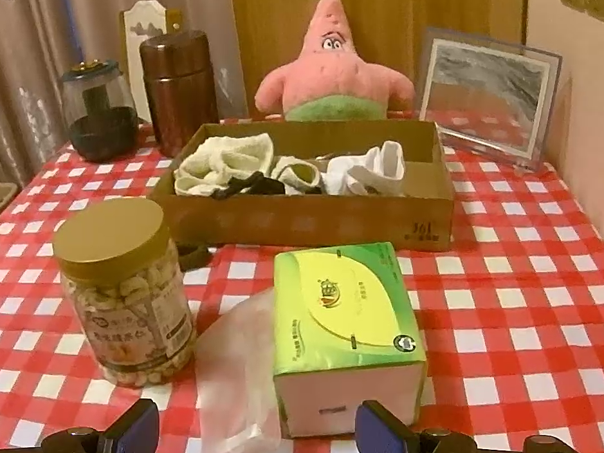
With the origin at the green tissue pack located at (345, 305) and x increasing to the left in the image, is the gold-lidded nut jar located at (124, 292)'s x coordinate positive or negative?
positive
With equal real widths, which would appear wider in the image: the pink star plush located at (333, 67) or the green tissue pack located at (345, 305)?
the green tissue pack
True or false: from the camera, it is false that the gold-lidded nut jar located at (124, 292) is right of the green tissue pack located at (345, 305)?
true
